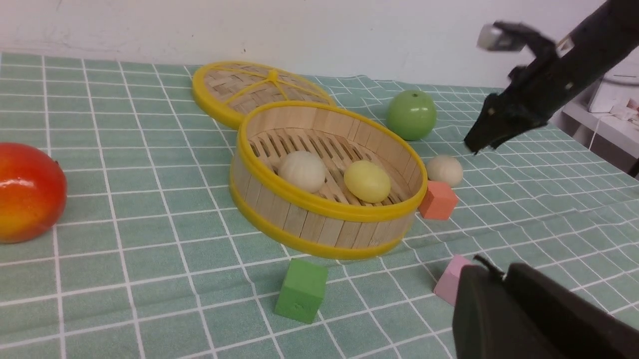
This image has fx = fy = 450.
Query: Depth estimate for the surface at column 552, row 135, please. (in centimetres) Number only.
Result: 96.2
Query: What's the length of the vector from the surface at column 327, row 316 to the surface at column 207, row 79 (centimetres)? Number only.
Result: 41.9
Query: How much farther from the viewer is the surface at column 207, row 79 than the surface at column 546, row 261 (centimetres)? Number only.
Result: 11.2
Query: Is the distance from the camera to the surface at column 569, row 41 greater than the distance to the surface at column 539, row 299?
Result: yep
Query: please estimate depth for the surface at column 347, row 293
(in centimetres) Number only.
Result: 42.0
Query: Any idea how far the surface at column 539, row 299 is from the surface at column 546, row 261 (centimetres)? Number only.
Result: 51.1
